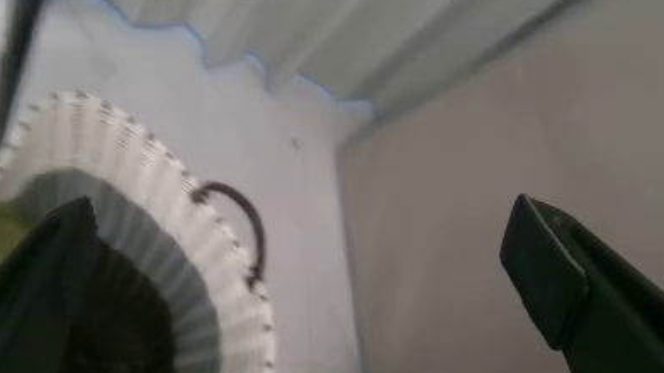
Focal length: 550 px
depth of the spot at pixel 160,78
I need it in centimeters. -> Roughly 130.5 cm from the viewpoint.
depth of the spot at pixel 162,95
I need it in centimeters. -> Roughly 128.7 cm from the viewpoint.
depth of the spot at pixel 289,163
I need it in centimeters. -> Roughly 146.1 cm from the viewpoint.
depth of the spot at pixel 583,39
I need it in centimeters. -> Roughly 111.0 cm from the viewpoint.
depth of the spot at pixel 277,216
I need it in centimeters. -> Roughly 135.6 cm from the viewpoint.
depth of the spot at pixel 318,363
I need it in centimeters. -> Roughly 123.6 cm from the viewpoint.
